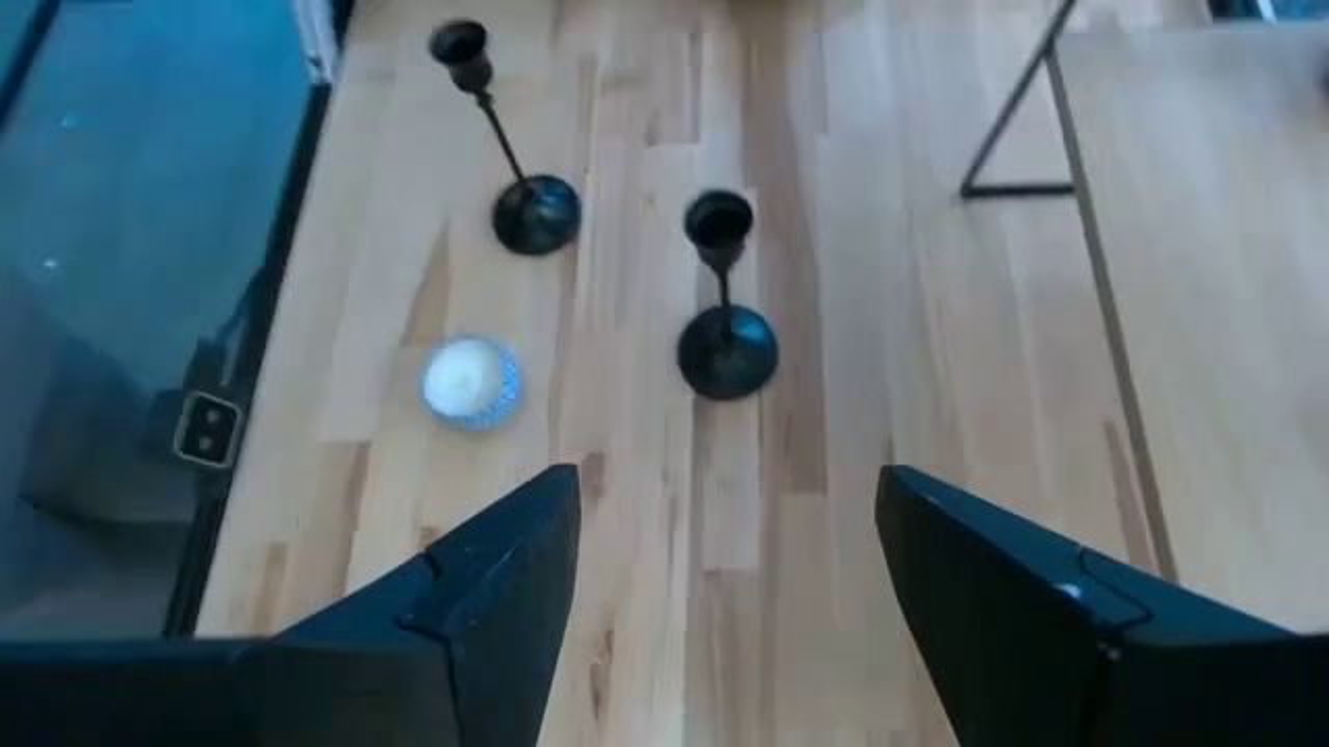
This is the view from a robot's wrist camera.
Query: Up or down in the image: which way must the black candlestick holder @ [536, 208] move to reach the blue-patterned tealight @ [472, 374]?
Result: down
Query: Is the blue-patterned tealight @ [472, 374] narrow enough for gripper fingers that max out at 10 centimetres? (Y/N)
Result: Y
